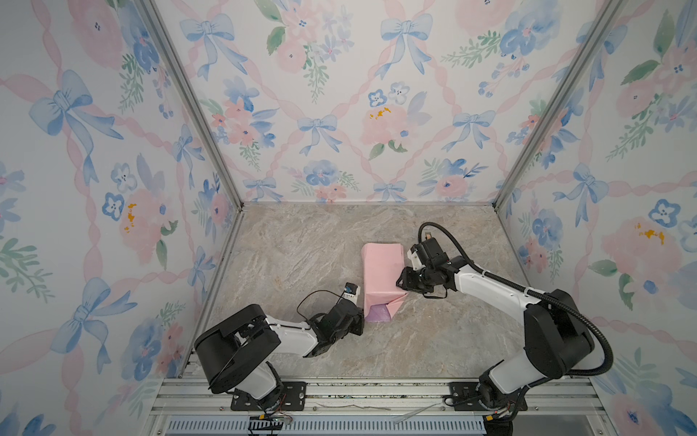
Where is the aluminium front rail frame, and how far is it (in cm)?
(163, 398), 76.8 cm
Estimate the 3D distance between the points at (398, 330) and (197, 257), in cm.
73.9
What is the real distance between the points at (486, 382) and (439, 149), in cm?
81.2
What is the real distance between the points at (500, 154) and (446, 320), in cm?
69.6
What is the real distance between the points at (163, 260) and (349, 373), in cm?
62.8
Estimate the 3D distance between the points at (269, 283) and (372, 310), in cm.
38.3
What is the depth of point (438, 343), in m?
0.857
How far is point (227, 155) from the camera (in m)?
1.088
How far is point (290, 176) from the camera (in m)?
1.167
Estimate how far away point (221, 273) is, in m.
1.037
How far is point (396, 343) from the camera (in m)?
0.856
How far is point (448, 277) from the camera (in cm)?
65.5
